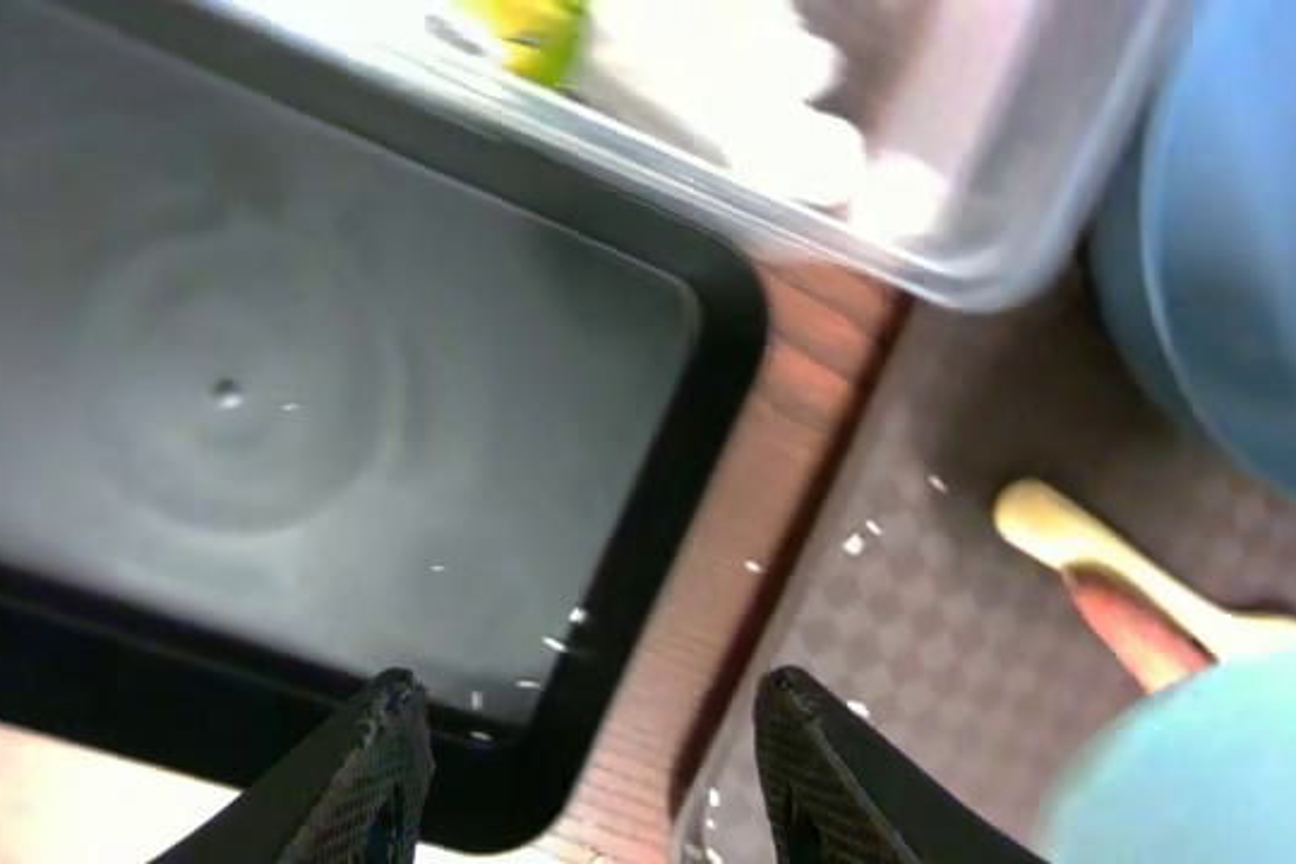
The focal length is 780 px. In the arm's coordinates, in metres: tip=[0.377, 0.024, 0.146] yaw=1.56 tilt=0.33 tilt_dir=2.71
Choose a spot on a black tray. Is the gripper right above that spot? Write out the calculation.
Black tray: pixel (243, 409)
Where the gripper would land: (513, 467)
Offset right in the picture: about -0.080 m
Offset up in the picture: about 0.018 m
Picture right, in the arm's axes = (cos(yaw), sin(yaw)) = (cos(1.56), sin(1.56)) = (0.011, 1.000)
Picture up, in the arm's axes = (-sin(yaw), cos(yaw)) = (-1.000, 0.011)
Move = offset right * picture right + offset up * picture up = -0.080 * (0.011, 1.000) + 0.018 * (-1.000, 0.011) = (-0.019, -0.080) m
Target = tip + move = (0.377, 0.024) + (-0.019, -0.080) = (0.358, -0.056) m
Length of the move = sqrt((-0.019)^2 + (-0.080)^2) = 0.082 m
Lined up (within 0.02 m)? 0.082 >= 0.02, so no
